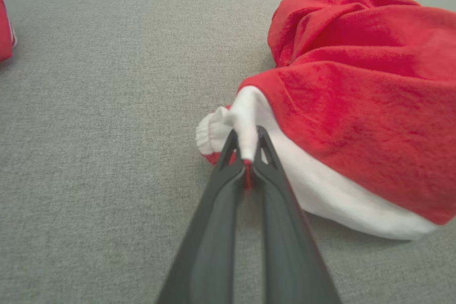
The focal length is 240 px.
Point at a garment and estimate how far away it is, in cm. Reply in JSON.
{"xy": [401, 104], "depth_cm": 10.7}
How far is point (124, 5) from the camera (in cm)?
30.1
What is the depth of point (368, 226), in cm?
12.5
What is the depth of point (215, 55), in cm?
23.6
